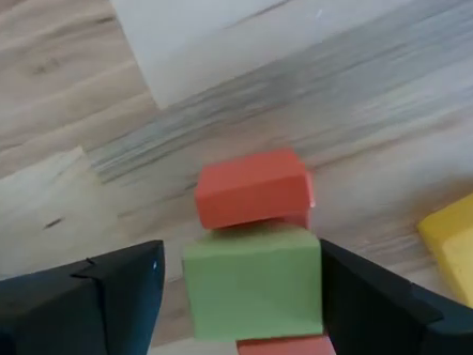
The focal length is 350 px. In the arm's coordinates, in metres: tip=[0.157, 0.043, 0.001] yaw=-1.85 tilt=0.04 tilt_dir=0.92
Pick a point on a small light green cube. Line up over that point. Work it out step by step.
Small light green cube: pixel (253, 280)
Going straight down, the gripper lands at: (237, 256)
Offset right in the picture ≈ 0.003 m
Offset up in the picture ≈ 0.003 m
Picture right, in the arm's axes = (cos(yaw), sin(yaw)) = (cos(-1.85), sin(-1.85)) = (-0.276, -0.961)
Picture up, in the arm's axes = (-sin(yaw), cos(yaw)) = (0.961, -0.276)
Move = offset right · picture right + offset up · picture up = 0.003 · (-0.276, -0.961) + 0.003 · (0.961, -0.276) = (0.002, -0.004) m
Target = tip + move = (0.157, 0.043) + (0.002, -0.004) = (0.159, 0.039) m
Length of the move = √(0.002² + (-0.004)²) = 0.004 m
Lined up before the move (within 0.02 m)? 0.004 < 0.02, so yes
